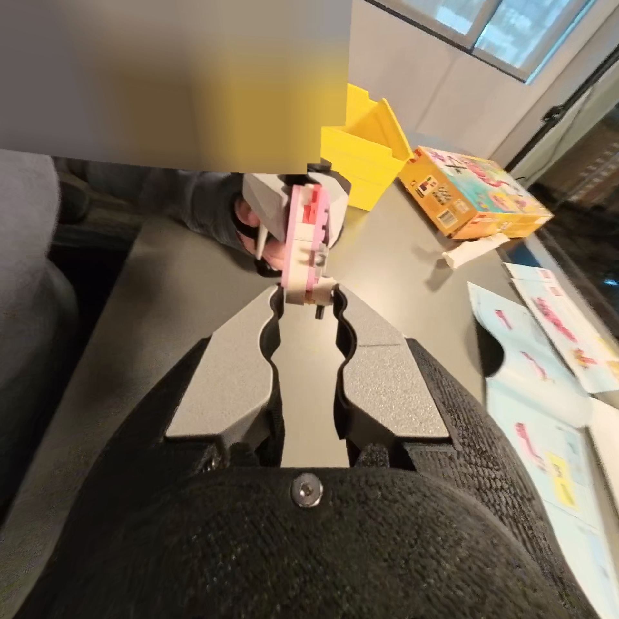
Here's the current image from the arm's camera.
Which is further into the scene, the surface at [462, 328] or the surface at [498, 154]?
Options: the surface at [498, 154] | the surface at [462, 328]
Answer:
the surface at [498, 154]
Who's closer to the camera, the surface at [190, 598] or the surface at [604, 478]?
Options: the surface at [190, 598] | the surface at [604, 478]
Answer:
the surface at [190, 598]
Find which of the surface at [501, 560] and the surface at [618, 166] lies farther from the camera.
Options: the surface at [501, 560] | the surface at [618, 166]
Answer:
the surface at [618, 166]
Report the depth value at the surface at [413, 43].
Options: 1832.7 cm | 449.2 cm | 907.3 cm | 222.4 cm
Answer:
222.4 cm
